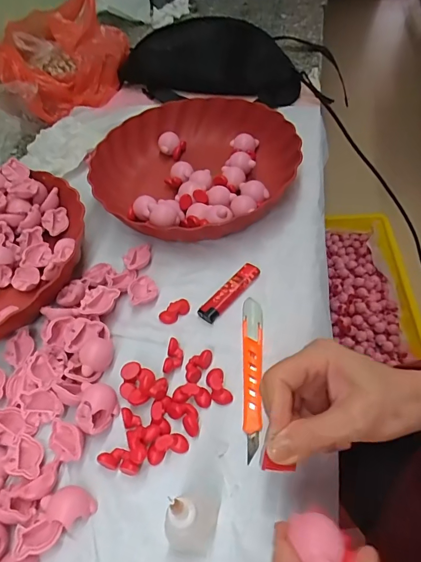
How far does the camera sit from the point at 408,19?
81.25 inches

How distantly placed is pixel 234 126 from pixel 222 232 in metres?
0.191

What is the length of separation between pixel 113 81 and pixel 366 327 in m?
0.851

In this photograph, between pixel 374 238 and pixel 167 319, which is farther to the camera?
pixel 374 238

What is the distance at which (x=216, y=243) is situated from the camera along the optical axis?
435 millimetres

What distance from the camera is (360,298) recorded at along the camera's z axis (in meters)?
1.113

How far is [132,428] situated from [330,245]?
111.9 centimetres

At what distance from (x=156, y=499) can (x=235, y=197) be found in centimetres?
30.4

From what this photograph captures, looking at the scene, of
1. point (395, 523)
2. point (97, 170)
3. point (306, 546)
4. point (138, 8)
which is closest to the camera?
point (306, 546)

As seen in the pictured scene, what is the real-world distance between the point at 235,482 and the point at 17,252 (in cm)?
32.8

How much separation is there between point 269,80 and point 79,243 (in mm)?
391

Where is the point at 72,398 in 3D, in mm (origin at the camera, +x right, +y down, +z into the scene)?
(-112, 95, 325)

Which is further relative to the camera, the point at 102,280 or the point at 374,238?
the point at 374,238

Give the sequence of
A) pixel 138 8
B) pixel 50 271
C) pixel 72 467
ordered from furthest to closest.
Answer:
pixel 138 8
pixel 50 271
pixel 72 467

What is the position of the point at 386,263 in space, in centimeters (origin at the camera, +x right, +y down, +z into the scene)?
(54.4, -5.5, 123.7)

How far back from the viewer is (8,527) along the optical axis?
0.279m

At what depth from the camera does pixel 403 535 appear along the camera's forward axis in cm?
34.1

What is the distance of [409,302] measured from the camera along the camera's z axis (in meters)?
1.122

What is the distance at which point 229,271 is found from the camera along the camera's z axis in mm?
407

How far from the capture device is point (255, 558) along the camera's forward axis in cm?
26.2

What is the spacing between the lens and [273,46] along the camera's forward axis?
58.3cm

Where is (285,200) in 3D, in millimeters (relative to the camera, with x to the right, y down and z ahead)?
(86, -92, 459)

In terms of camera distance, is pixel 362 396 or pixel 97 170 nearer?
pixel 362 396
